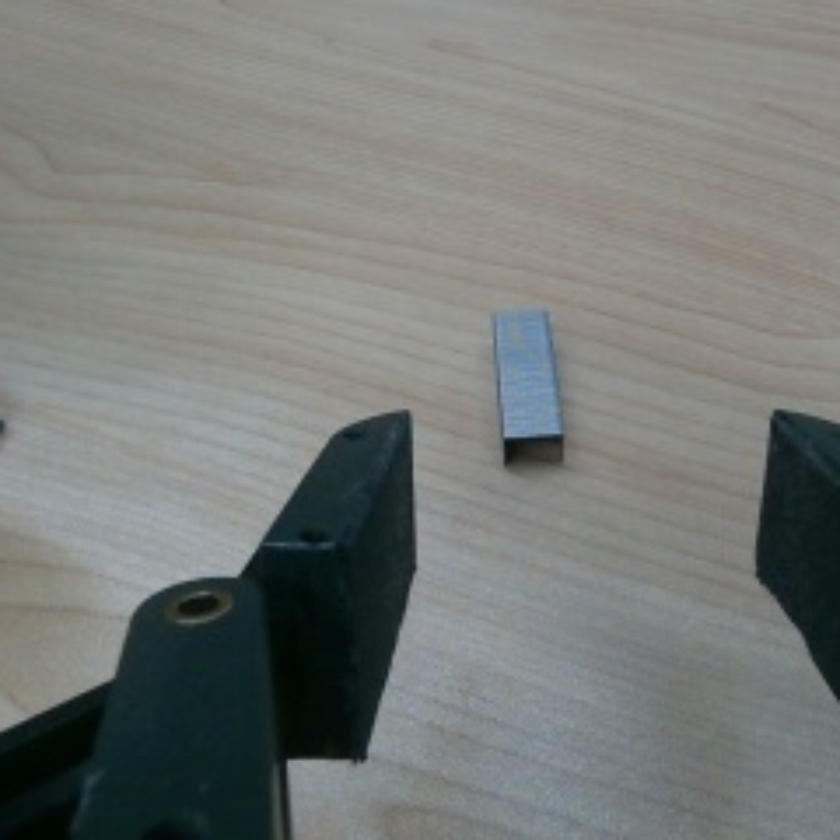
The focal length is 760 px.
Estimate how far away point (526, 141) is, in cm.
23.1
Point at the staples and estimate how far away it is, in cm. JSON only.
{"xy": [530, 390], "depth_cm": 16.0}
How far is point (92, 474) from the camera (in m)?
0.16
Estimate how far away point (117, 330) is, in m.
0.18
